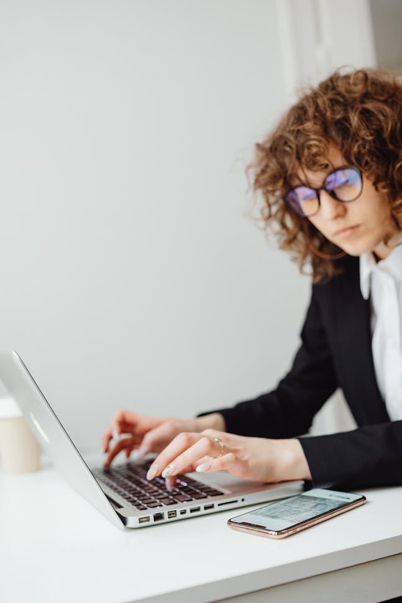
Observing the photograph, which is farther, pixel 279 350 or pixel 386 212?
pixel 279 350

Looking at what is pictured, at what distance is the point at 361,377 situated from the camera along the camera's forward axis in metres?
1.28

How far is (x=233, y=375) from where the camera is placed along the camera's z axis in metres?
1.74

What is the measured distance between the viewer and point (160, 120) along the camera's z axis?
1.68 metres

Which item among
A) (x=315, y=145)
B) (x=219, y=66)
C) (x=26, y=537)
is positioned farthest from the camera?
(x=219, y=66)

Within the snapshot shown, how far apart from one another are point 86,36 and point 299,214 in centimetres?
79

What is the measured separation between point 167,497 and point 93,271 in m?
0.88

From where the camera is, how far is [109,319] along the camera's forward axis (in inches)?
62.6

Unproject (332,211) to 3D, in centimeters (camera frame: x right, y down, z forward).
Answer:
(26, -18, 116)

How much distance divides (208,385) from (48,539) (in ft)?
3.22

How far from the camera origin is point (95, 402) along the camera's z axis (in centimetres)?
156

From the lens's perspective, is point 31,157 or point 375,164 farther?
point 31,157

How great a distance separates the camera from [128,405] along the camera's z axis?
160cm

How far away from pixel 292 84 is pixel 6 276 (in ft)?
3.55

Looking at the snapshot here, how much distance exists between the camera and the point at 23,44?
60.6 inches

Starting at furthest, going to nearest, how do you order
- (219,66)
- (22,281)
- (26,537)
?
(219,66) → (22,281) → (26,537)

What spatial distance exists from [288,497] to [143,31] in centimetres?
139

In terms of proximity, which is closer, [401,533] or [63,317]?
[401,533]

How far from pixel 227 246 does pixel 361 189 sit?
642 millimetres

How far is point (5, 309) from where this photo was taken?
149 centimetres

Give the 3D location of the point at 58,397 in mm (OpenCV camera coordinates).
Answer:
(-383, 257, 1524)

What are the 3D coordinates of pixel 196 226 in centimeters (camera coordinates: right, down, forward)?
(-1, -22, 171)

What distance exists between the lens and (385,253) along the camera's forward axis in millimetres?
1300
